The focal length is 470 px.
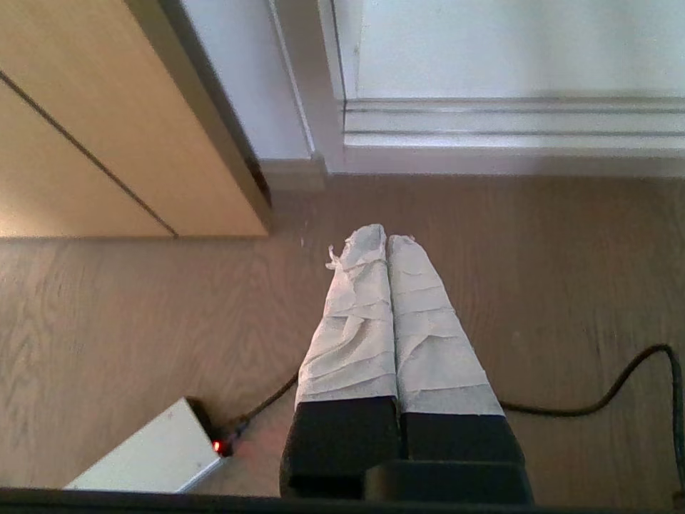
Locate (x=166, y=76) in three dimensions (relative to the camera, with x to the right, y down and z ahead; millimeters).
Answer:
(-145, -149, 381)

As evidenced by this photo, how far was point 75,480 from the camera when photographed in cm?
63.6

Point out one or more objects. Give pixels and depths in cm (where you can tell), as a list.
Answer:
- wooden floor (58, 321): 72.7 cm
- small white box (155, 453): 59.6 cm
- black cable (621, 379)
- light wooden cabinet (23, 121): 43.9 cm

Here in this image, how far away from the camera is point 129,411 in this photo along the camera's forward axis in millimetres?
671

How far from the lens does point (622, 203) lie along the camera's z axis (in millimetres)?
742

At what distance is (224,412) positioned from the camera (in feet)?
2.18

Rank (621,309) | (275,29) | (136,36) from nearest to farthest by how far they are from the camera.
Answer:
1. (136,36)
2. (275,29)
3. (621,309)

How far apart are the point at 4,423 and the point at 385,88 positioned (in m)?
0.78

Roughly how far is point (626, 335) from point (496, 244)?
22.3 cm

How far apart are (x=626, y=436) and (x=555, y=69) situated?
56.0 centimetres

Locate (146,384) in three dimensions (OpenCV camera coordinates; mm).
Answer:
(-292, 189, 685)

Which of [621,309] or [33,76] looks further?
[621,309]

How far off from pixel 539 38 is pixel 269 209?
0.53 m

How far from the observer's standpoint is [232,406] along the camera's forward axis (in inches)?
26.25

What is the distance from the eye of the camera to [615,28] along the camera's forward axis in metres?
0.77

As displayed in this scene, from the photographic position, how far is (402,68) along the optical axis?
2.557 feet

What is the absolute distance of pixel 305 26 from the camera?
19.24 inches
